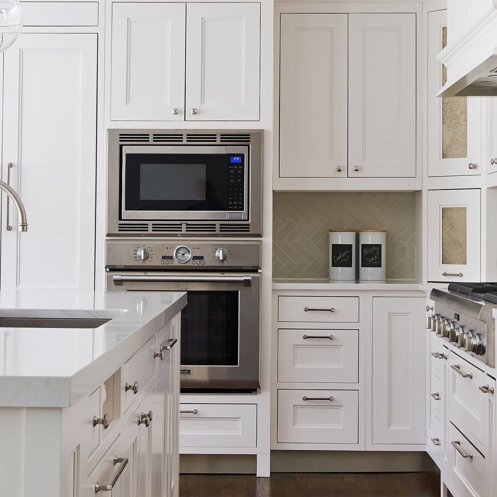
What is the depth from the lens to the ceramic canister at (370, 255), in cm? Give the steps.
Edges: (372, 230), (372, 281)
Actual size across the line of sight ≈ 27.8 cm
Size in pixels = 281 - 230 = 51 px
Focal length ≈ 860 px
Distance = focal length × actual size / size in pixels = 860 × 27.8 / 51 = 468.8 cm
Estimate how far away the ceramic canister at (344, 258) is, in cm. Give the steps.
Edges: (342, 230), (342, 281)
Actual size across the line of sight ≈ 27.9 cm
Size in pixels = 281 - 230 = 51 px
Distance = focal length × actual size / size in pixels = 860 × 27.9 / 51 = 470.5 cm
